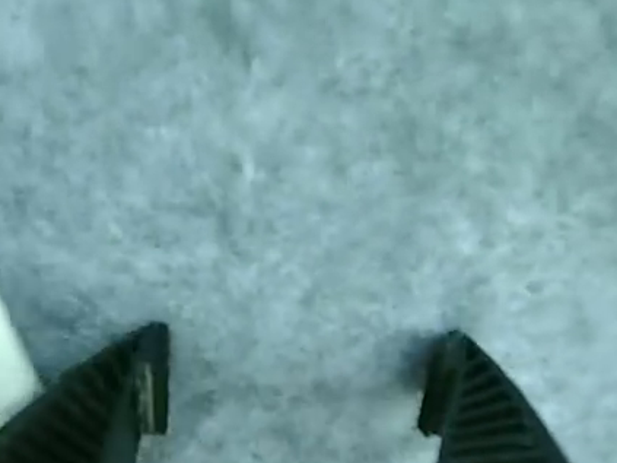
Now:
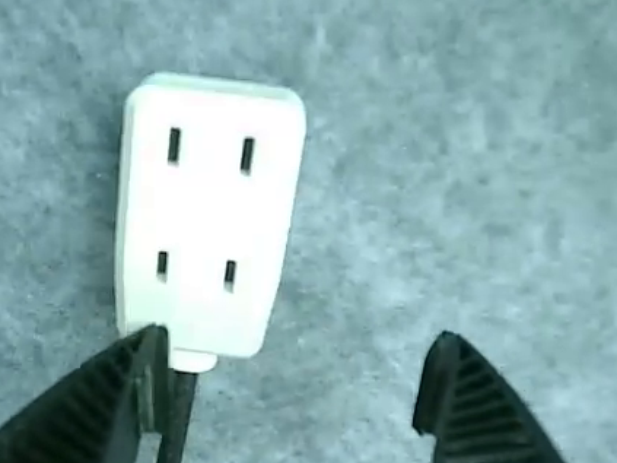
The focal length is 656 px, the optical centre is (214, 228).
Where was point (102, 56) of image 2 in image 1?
[11, 234]
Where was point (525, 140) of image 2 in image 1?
[522, 230]
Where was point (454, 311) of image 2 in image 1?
hidden
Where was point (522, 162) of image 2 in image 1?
[523, 253]
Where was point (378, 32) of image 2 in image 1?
[316, 149]
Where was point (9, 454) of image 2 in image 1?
on the gripper
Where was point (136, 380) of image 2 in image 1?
on the gripper
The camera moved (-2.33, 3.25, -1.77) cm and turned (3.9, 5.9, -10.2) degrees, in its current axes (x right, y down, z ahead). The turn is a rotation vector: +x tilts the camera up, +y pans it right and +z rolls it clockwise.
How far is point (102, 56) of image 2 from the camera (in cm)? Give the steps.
Same point in image 1: (11, 234)
Lens distortion: small
With the camera's turn undone = (11, 234) rotated by (-3.9, -5.9, 10.2) degrees = (-67, 236)
Shift in y = 236 − 56 = 180 px
Pixels from centre = 236 − 228 = 8 px
Depth = (focal length × move down − pixels from centre × move ahead) ÷ shift = (656 × 3.25 − 8 × (-1.77)) ÷ 180 = (2132 − (-14.16)) ÷ 180 = 2146.16 ÷ 180 = 11.9 cm
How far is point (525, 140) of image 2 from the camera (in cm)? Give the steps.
Same point in image 1: (522, 230)
Lens distortion: small
With the camera's turn undone = (522, 230) rotated by (-3.9, -5.9, 10.2) degrees = (436, 320)
Shift in y = 320 − 140 = 180 px
Pixels from centre = 320 − 228 = 92 px
Depth = (focal length × move down − pixels from centre × move ahead) ÷ shift = (656 × 3.25 − 92 × (-1.77)) ÷ 180 = (2132 − (-162.84)) ÷ 180 = 2294.84 ÷ 180 = 12.7 cm
